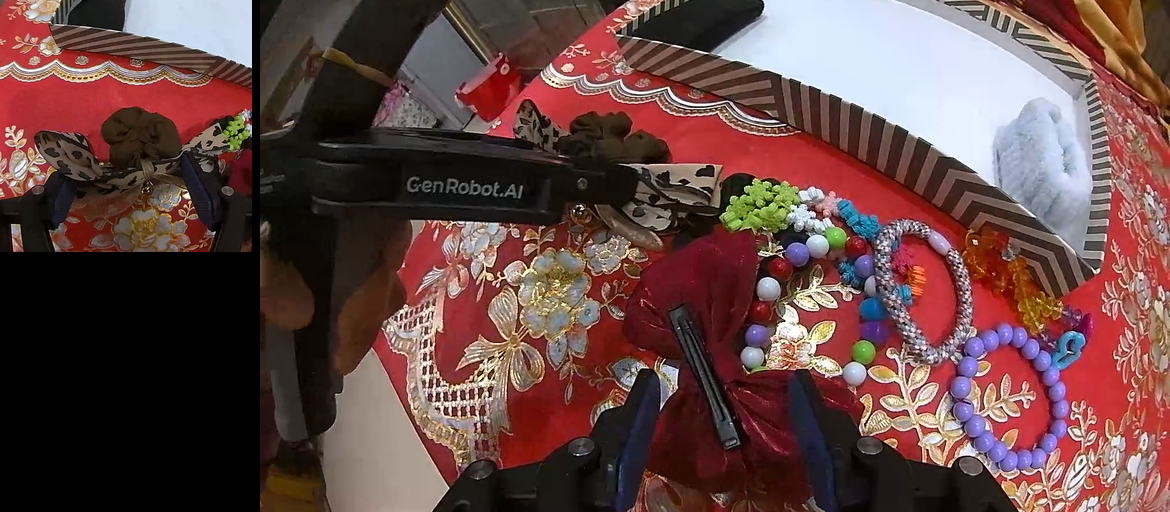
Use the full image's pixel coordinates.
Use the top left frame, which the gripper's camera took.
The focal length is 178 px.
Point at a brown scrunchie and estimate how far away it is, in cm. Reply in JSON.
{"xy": [140, 137], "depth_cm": 10.8}
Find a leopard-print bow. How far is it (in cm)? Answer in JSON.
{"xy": [88, 160], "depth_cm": 9.2}
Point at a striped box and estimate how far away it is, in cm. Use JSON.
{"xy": [150, 48], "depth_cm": 13.9}
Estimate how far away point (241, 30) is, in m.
0.195
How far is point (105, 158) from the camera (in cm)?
13.7
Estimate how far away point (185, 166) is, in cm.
10.1
